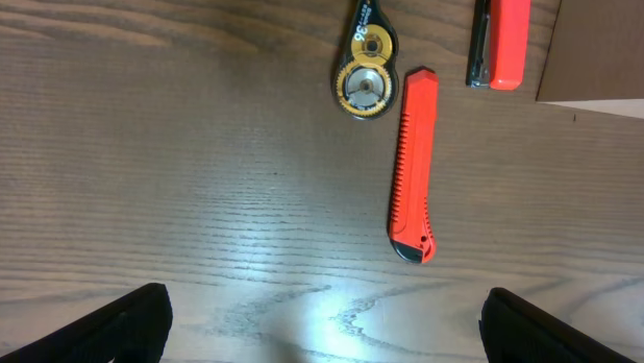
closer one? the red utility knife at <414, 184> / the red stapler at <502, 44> The red stapler.
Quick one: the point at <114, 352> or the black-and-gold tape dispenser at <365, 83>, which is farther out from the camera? The black-and-gold tape dispenser at <365, 83>.
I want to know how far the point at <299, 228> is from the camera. 27.1 centimeters.
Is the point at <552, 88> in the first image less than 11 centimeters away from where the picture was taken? No.
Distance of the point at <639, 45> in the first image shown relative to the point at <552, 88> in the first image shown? 6.2 centimeters.
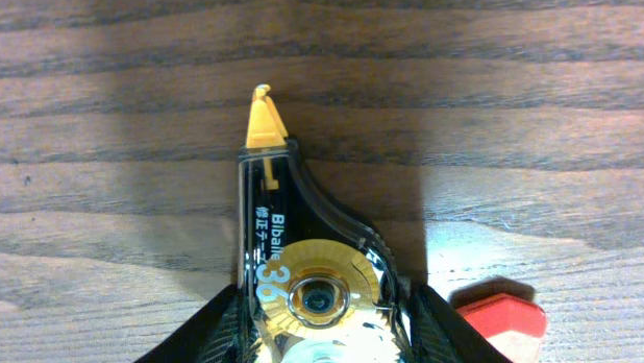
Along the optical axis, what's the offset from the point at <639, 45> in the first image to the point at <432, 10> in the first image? 5.0 centimeters.
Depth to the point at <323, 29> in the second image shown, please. 6.9 centimeters.
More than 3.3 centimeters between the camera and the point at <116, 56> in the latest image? Yes.
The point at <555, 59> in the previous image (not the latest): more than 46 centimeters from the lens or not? No.
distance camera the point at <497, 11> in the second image 6.8 centimeters.
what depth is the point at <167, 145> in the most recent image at 7.9 centimeters.
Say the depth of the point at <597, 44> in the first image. 22.4 centimeters.
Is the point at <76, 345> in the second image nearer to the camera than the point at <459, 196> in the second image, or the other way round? The point at <459, 196> in the second image.
